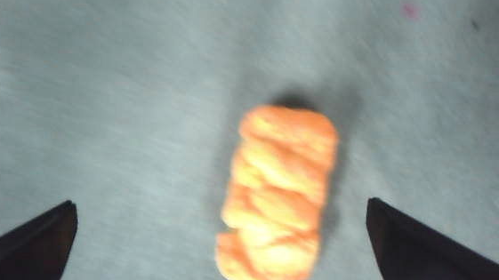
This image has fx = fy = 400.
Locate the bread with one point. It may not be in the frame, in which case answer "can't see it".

278,197

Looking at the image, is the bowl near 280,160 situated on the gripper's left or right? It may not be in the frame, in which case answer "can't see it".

can't see it

